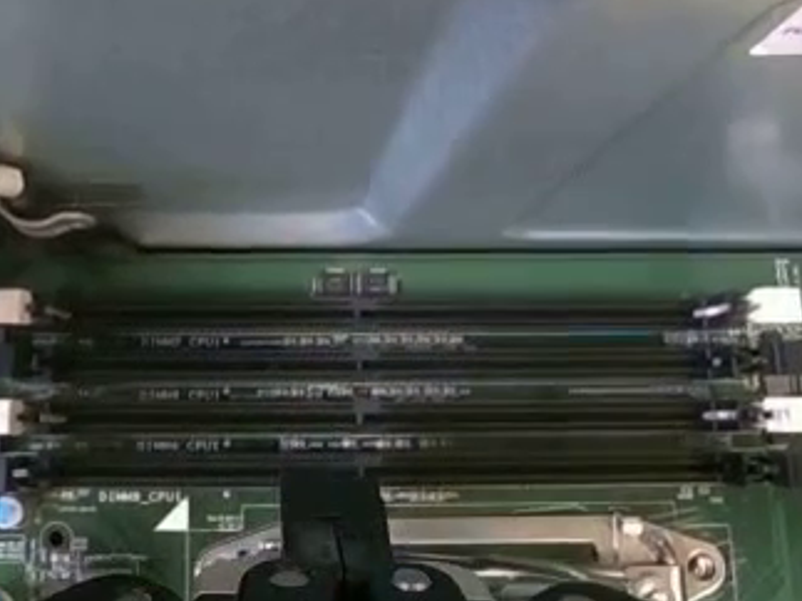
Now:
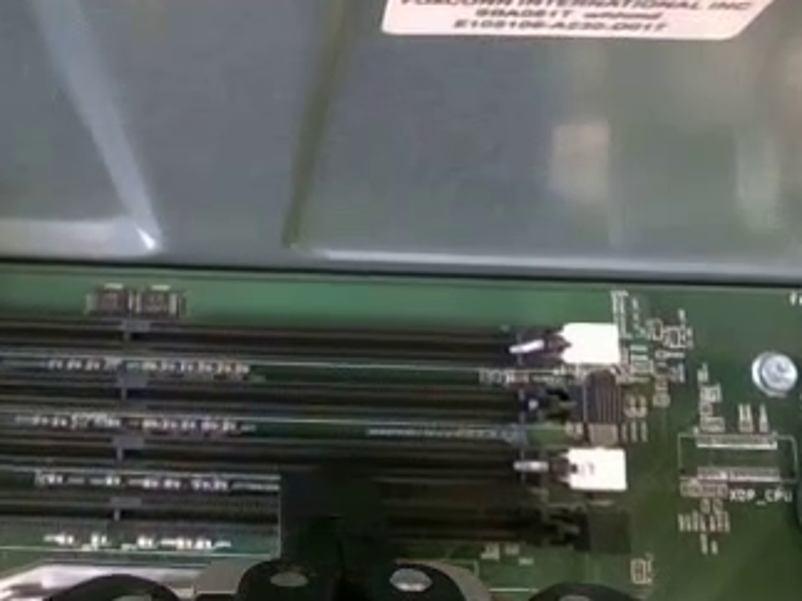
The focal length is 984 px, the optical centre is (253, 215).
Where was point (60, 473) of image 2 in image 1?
[301, 438]
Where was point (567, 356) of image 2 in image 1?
[752, 317]
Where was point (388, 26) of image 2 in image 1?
[757, 50]
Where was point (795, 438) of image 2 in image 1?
out of view
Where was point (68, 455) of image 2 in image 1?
[309, 422]
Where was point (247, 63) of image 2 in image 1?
[614, 80]
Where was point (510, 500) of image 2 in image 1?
[702, 446]
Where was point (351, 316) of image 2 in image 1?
[549, 290]
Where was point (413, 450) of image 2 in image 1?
[611, 406]
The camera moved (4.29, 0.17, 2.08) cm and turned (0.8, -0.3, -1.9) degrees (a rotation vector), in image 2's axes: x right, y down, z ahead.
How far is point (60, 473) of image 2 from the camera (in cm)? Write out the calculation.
In image 1: (301, 438)
Lens distortion: small
With the camera's turn undone = (301, 438) rotated by (-0.8, 0.3, 1.9) degrees = (299, 454)
Disparity in x = 299 − 60 = 239 px
Pixels from centre = 299 − 253 = 46 px
Depth = (focal length × move right − pixels from centre × move ahead) / disparity = (984 × 4.29 − 46 × 2.08) / 239 = (4221.36 − 95.68) / 239 = 4125.68 / 239 = 17.3 cm
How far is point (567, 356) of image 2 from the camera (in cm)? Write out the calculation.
In image 1: (752, 317)
Lens distortion: small
With the camera's turn undone = (752, 317) rotated by (-0.8, 0.3, 1.9) degrees = (755, 348)
Disparity in x = 755 − 567 = 188 px
Pixels from centre = 755 − 253 = 502 px
Depth = (focal length × move right − pixels from centre × move ahead) / disparity = (984 × 4.29 − 502 × 2.08) / 188 = (4221.36 − 1044.16) / 188 = 3177.2 / 188 = 16.9 cm
